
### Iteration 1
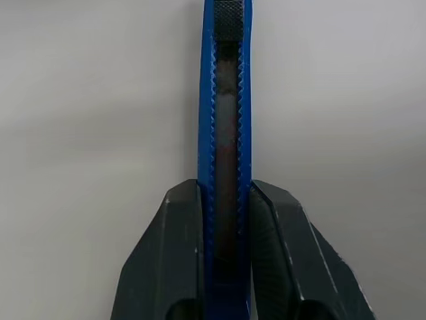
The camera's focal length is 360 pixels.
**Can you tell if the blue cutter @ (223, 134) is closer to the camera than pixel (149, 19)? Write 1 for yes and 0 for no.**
1

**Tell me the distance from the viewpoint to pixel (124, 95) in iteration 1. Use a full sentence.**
Pixel (124, 95) in iteration 1 lies at roughly 0.110 m from the camera.


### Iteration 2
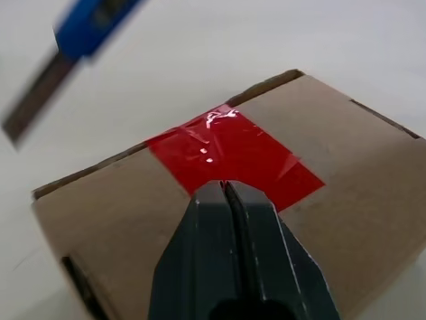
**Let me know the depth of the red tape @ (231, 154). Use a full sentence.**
Measured from the camera, the red tape @ (231, 154) is 0.130 m away.

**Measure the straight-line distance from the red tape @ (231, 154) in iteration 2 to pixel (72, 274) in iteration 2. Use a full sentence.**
The vector from the red tape @ (231, 154) in iteration 2 to pixel (72, 274) in iteration 2 has a length of 0.066 m.


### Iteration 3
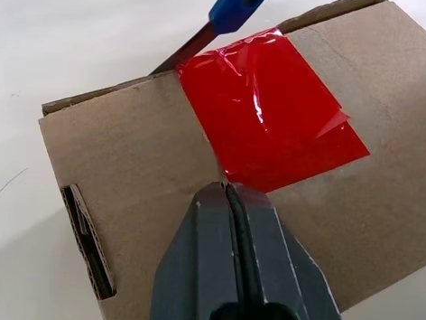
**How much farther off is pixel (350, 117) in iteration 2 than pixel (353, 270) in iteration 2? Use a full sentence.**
Seen from the camera, pixel (350, 117) in iteration 2 lies further off than pixel (353, 270) in iteration 2 by about 0.052 m.

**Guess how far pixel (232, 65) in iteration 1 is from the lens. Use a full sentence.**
From where the picture was taken, pixel (232, 65) in iteration 1 is about 0.098 m away.

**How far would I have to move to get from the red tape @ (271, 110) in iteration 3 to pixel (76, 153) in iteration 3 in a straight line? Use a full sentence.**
In the real scene, the red tape @ (271, 110) in iteration 3 and pixel (76, 153) in iteration 3 are separated by 0.063 m, point to point.

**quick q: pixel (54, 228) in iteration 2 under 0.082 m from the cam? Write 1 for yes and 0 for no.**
0

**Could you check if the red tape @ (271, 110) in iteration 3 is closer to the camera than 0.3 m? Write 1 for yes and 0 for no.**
1

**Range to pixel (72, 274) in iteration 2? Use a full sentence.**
Relative to the camera, pixel (72, 274) in iteration 2 sits at a depth of 0.095 m.

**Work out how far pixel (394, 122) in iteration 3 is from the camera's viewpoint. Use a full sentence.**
The depth at pixel (394, 122) in iteration 3 is 0.117 m.

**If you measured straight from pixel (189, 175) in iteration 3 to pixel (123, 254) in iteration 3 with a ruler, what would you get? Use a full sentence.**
Measured point to point, pixel (189, 175) in iteration 3 and pixel (123, 254) in iteration 3 are 0.029 m apart.

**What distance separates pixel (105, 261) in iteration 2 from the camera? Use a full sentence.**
Relative to the camera, pixel (105, 261) in iteration 2 sits at a depth of 0.096 m.

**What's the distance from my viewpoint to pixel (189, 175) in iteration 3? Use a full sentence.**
Pixel (189, 175) in iteration 3 has a depth from the camera of 0.105 m.

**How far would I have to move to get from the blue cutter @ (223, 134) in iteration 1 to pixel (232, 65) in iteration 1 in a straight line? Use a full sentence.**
The 3D distance between the blue cutter @ (223, 134) in iteration 1 and pixel (232, 65) in iteration 1 comes to 0.020 m.

